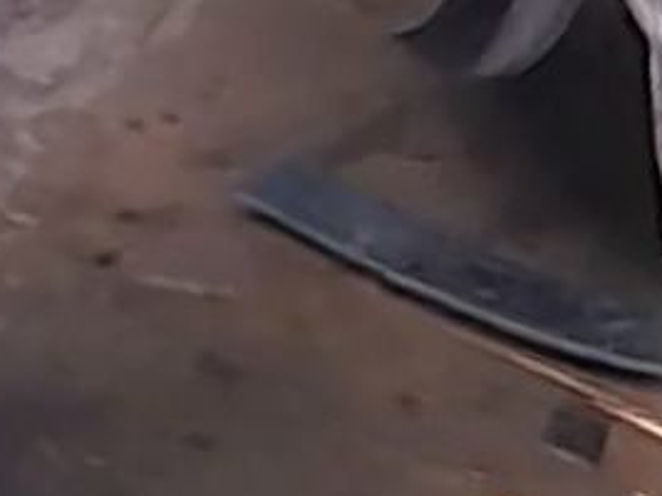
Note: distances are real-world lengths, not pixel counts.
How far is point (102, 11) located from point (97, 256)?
15.9 cm

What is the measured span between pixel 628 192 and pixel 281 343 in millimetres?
183

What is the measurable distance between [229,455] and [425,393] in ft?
0.327

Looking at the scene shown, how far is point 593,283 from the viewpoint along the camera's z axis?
87.5cm

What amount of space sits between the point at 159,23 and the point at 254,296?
179 millimetres

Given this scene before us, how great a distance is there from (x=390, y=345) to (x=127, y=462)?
0.453 ft

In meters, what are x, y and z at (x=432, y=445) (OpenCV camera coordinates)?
(0.047, 0.090, 0.869)

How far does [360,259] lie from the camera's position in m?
0.897

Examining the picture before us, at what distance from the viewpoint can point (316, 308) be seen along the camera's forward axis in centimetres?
91.3

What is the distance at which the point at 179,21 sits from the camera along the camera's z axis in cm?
101.4

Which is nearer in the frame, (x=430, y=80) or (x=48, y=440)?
(x=48, y=440)

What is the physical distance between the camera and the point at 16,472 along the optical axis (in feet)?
2.777

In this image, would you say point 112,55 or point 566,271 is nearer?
point 566,271

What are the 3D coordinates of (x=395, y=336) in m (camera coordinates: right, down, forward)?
(0.031, 0.042, 0.902)

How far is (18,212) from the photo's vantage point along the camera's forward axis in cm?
93.4

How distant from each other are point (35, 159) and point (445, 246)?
21.5cm

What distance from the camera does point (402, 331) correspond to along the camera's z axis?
2.960 ft

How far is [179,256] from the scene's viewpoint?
36.31 inches

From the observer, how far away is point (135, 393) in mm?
878

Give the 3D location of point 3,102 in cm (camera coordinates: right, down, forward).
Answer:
(-16.4, -7.2, 96.5)

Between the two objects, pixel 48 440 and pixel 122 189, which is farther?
pixel 122 189
